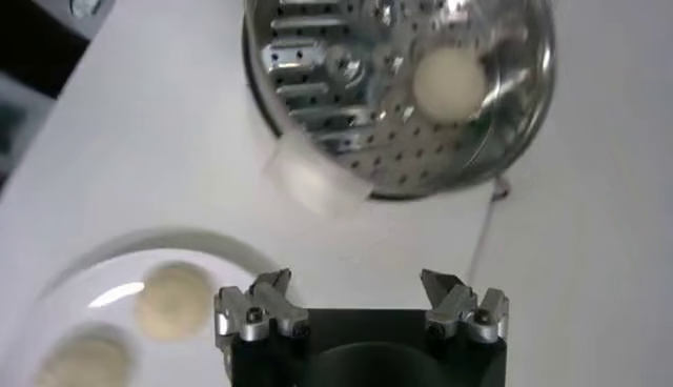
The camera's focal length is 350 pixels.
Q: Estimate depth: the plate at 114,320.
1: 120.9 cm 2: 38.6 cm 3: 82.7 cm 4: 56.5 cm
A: 2
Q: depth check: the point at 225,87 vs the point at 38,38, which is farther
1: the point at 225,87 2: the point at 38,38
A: 2
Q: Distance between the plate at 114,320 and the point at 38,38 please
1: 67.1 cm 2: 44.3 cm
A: 1
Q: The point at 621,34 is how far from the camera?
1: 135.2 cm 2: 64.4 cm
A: 2
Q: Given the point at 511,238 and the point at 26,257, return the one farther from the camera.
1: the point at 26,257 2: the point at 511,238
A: 2
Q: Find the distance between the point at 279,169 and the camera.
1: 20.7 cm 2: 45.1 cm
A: 2
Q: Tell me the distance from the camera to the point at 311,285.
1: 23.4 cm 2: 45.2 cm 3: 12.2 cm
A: 2
